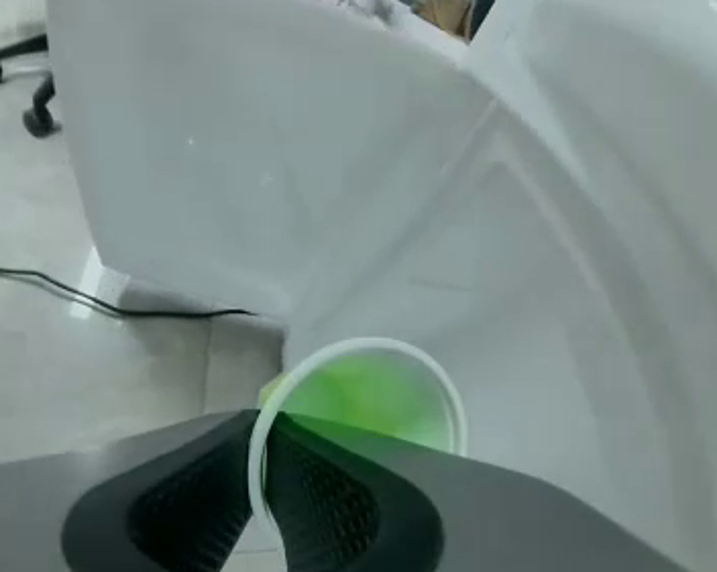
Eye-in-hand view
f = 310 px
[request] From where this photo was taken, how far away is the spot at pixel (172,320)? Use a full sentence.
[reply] The spot at pixel (172,320) sits 14.8 in from the camera.
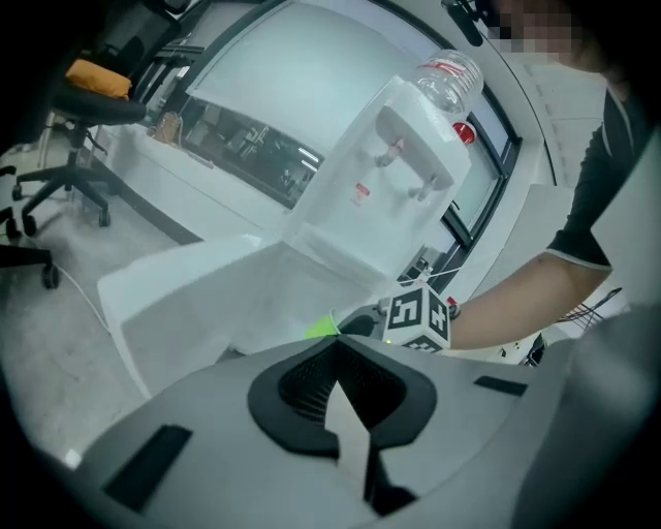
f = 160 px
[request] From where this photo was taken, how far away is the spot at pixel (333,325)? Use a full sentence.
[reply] The spot at pixel (333,325) sits 10.9 in from the camera.
